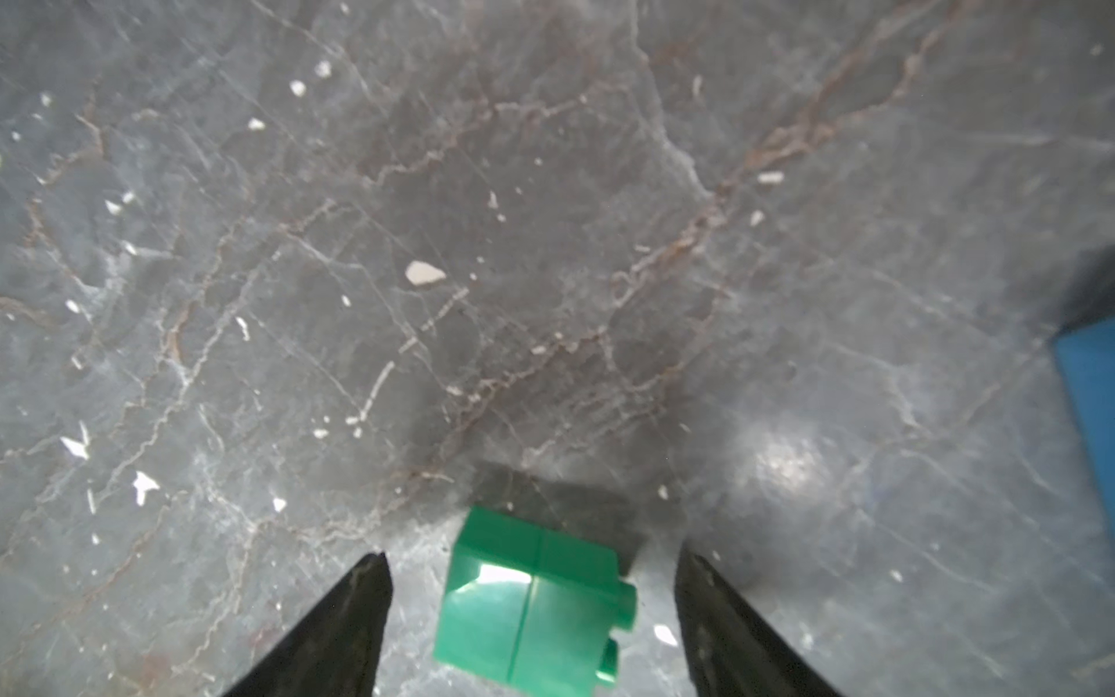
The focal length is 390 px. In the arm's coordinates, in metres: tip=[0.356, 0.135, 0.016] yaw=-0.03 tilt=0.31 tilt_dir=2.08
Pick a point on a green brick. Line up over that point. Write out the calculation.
Green brick: at (530, 603)
Where the gripper would land: (539, 571)
Offset right in the picture ≈ -0.001 m
Offset up in the picture ≈ -0.002 m
Picture right, in the arm's axes = (cos(yaw), sin(yaw)) = (cos(-0.03), sin(-0.03)) = (1.000, -0.030)
Picture up, in the arm's axes = (-sin(yaw), cos(yaw)) = (0.030, 1.000)
Move = offset right * picture right + offset up * picture up = -0.001 * (1.000, -0.030) + (-0.002) * (0.030, 1.000) = (-0.001, -0.002) m
New position = tip + move = (0.356, 0.135) + (-0.001, -0.002) = (0.355, 0.133) m
Length of the move = sqrt((-0.001)^2 + (-0.002)^2) = 0.002 m
Lined up to begin with (within 0.02 m)? 0.002 < 0.02, so yes
